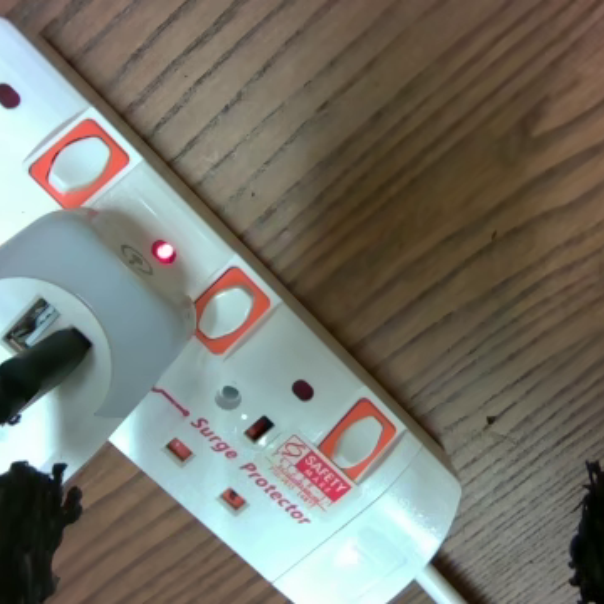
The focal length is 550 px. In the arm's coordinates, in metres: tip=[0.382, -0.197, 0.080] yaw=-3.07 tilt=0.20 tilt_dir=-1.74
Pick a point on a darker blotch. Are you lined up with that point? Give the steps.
Darker blotch: at (532, 153)
Where the gripper would land: (316, 367)
Error right in the picture: about 0.066 m
Error up in the picture: about 0.060 m
Picture right, in the arm's axes = (cos(yaw), sin(yaw)) = (cos(-3.07), sin(-3.07)) = (-0.997, -0.072)
Picture up, in the arm's axes = (-sin(yaw), cos(yaw)) = (0.072, -0.997)
Move = error right * picture right + error up * picture up = 0.066 * (-0.997, -0.072) + 0.060 * (0.072, -0.997) = (-0.061, -0.065) m
New position = tip + move = (0.382, -0.197) + (-0.061, -0.065) = (0.321, -0.262) m
Distance to move = sqrt((-0.061)^2 + (-0.065)^2) = 0.089 m
Lined up (within 0.02 m)? 0.089 >= 0.02, so no
